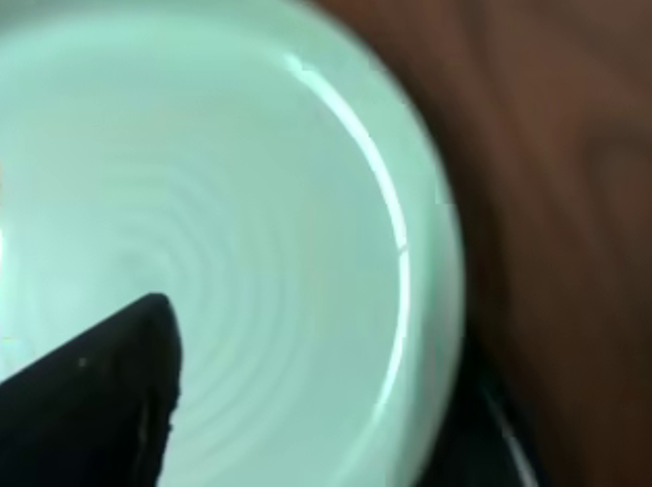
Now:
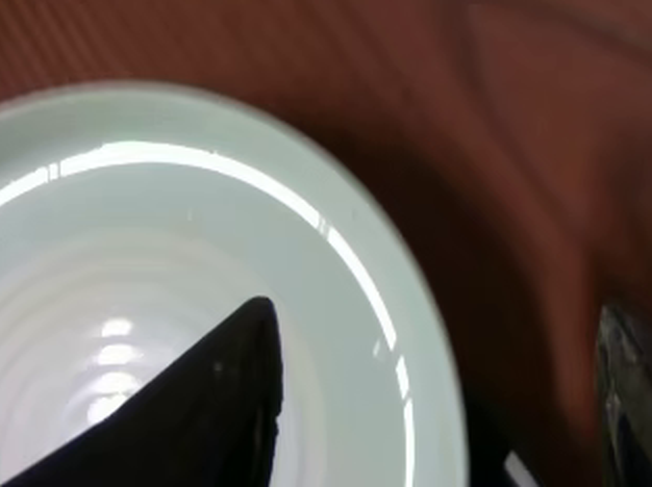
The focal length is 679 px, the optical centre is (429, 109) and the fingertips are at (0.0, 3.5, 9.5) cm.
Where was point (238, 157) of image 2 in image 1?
[288, 51]
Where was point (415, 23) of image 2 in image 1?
out of view
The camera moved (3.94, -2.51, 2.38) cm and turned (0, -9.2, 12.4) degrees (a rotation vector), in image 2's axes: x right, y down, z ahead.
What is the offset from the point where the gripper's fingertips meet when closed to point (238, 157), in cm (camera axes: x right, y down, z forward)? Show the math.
In image 1: (288, 51)
Lens distortion: small
Corrected for the turn = (288, 51) rotated by (0, 9.2, -12.4) degrees = (389, 72)
Disparity in x = 389 − 238 = 151 px
Pixels from centre = 389 − 429 = -40 px
Depth = (focal length × move right − pixels from centre × move ahead) ÷ disparity = (679 × 3.94 − (-40) × 2.38) ÷ 151 = (2675.26 − (-95.2)) ÷ 151 = 2770.46 ÷ 151 = 18.3 cm
Right of the camera = (x − centre x) × depth ÷ focal length = (238 − 429) × 18.3 ÷ 679 = -5.1 cm
Down from the camera = (y − centre y) × depth ÷ focal length = (157 − 109) × 18.3 ÷ 679 = 1.3 cm
From the fingertips = (right, down, depth) − fingertips = (-5.1, 1.3, 18.3) − (0.0, 3.5, 9.5) = (-5.1, -2.2, 8.8) cm
If I closed now, would that point be between the fingertips? no
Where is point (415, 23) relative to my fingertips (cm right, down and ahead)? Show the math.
In image 1: out of view, so can't triangulate
Depth ≈ 24.7 cm
Right of the camera = (x − centre x) × depth ÷ focal length = (415 − 429) × 24.7 ÷ 679 = -0.5 cm
Down from the camera = (y − centre y) × depth ÷ focal length = (23 − 109) × 24.7 ÷ 679 = -3.1 cm
From the fingertips = (right, down, depth) − fingertips = (-0.5, -3.1, 24.7) − (0.0, 3.5, 9.5) = (-0.5, -6.6, 15.2) cm
If I closed now, would that point be between the fingertips? no
